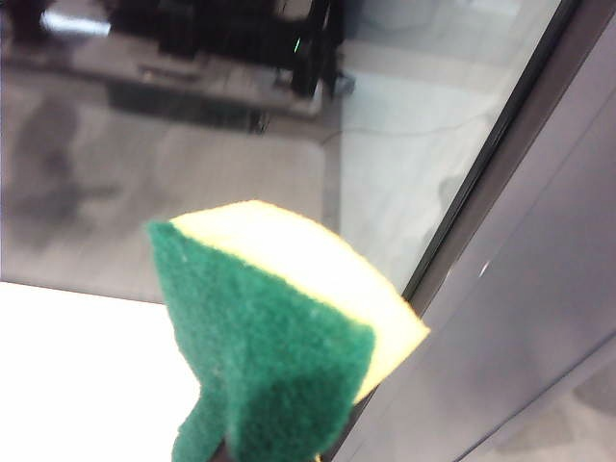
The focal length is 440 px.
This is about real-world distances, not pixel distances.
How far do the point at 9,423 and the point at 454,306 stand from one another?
0.520 meters

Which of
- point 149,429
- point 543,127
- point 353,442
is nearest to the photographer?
point 543,127

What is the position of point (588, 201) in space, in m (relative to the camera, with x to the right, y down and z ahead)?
(0.252, -0.026, 0.404)

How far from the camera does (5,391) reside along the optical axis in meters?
0.499

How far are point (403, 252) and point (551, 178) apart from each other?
0.198m

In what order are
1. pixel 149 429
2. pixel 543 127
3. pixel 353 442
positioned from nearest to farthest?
pixel 543 127
pixel 149 429
pixel 353 442

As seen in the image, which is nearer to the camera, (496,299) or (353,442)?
(496,299)

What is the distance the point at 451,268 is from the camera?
1.597 feet

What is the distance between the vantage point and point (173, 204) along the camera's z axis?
1.605 ft

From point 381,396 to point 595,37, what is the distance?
572 millimetres

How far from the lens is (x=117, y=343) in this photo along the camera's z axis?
0.568 metres

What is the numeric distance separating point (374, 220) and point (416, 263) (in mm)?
95

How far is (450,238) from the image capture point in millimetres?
490

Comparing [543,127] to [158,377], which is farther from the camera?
[158,377]

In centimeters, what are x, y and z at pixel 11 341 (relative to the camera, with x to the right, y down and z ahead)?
(-37.5, 13.8, 54.3)

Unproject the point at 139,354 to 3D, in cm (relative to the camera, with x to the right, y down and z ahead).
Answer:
(-22.3, 16.0, 56.3)

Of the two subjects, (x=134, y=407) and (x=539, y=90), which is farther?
(x=134, y=407)

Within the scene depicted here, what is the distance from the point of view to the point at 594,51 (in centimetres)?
31.5

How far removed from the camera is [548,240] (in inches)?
17.44

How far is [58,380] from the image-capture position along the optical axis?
0.521 m

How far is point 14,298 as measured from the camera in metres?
0.585

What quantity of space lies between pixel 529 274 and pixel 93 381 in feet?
1.706

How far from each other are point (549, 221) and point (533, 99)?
126 mm
